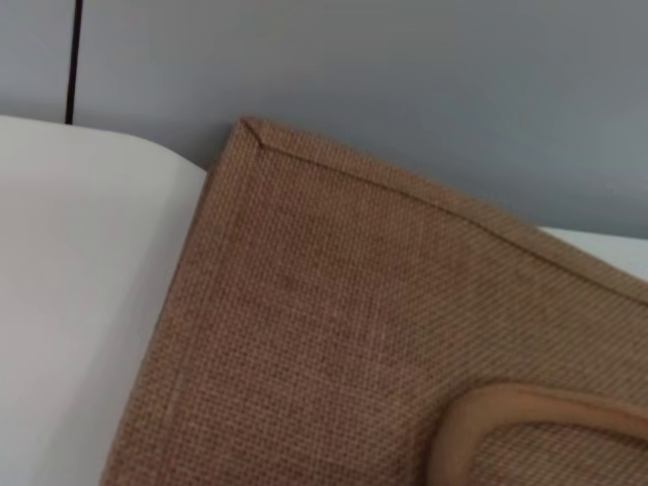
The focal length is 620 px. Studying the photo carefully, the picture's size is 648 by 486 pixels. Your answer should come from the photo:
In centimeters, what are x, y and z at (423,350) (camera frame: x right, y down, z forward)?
(4.4, 4.3, 25.3)

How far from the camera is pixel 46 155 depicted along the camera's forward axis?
0.847 ft

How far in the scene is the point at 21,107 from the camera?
0.27 metres

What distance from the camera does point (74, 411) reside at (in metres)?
0.22

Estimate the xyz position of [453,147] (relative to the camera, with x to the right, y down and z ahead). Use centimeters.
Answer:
(6.7, -4.9, 30.5)

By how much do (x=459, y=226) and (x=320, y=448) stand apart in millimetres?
124

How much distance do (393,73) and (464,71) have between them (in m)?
0.03

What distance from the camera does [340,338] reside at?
24.4cm

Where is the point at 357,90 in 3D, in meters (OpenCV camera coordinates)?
(0.018, -0.069, 0.274)

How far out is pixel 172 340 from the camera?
0.733 ft

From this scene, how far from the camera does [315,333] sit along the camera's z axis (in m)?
0.24

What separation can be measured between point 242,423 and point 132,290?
0.07 meters

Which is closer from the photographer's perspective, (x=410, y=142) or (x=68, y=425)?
(x=68, y=425)

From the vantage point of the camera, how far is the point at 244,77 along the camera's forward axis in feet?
0.87

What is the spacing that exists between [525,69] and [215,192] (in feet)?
0.47

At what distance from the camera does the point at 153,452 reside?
205 mm

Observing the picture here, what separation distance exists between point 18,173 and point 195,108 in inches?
3.07

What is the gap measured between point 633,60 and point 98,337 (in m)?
0.25

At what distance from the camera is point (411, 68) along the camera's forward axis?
0.27 metres
